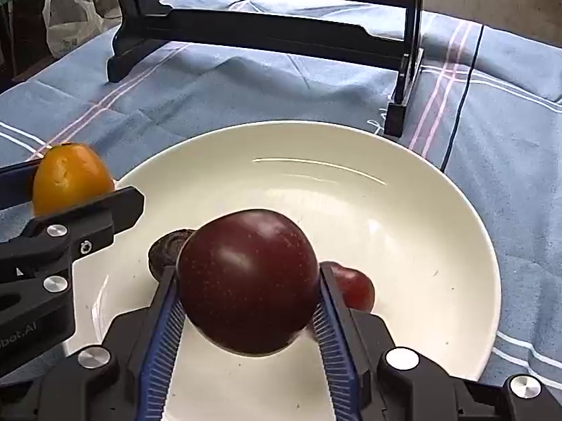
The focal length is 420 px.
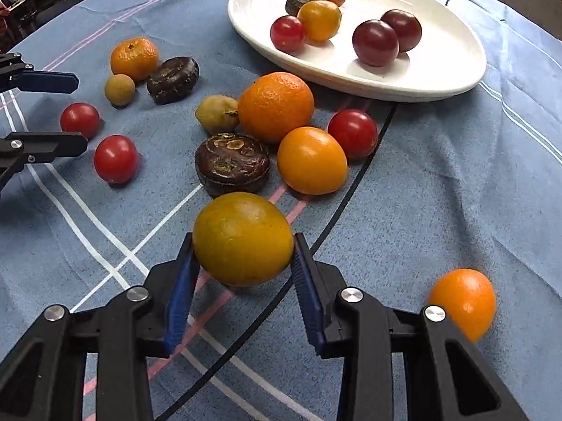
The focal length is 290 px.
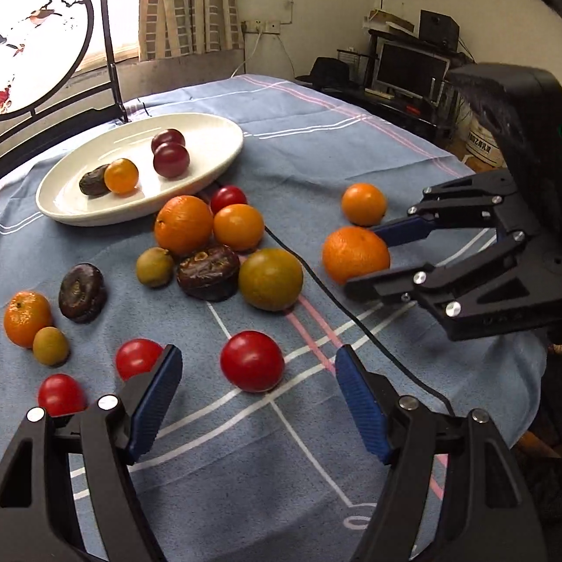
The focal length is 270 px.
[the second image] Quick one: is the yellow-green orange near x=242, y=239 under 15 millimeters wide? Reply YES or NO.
NO.
